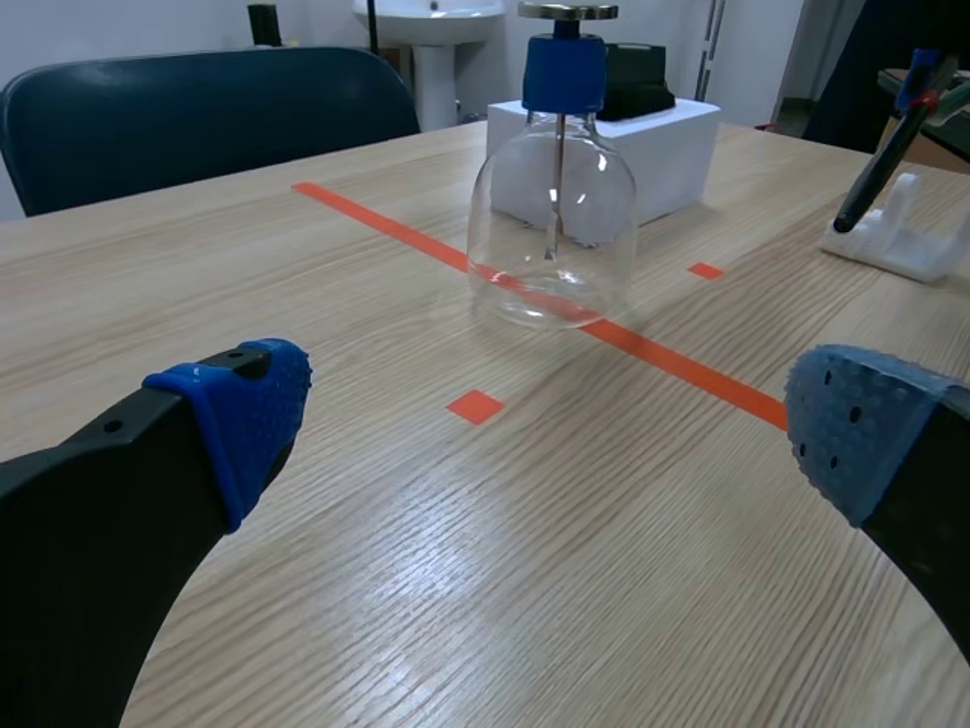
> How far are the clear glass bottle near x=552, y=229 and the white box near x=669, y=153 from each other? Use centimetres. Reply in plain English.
The estimated distance from the white box near x=669, y=153 to the clear glass bottle near x=552, y=229 is 20.1 cm.
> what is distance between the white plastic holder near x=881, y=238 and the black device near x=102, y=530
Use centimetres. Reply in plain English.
Measured in 3D, the distance from the white plastic holder near x=881, y=238 to the black device near x=102, y=530 is 48.0 cm.
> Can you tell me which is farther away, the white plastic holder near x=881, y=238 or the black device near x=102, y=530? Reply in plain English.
From the camera's viewpoint, the farther of the white plastic holder near x=881, y=238 and the black device near x=102, y=530 is the white plastic holder.
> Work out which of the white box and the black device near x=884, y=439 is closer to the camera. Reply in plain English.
Comparing the white box with the black device near x=884, y=439, the nearer to the camera is the black device.
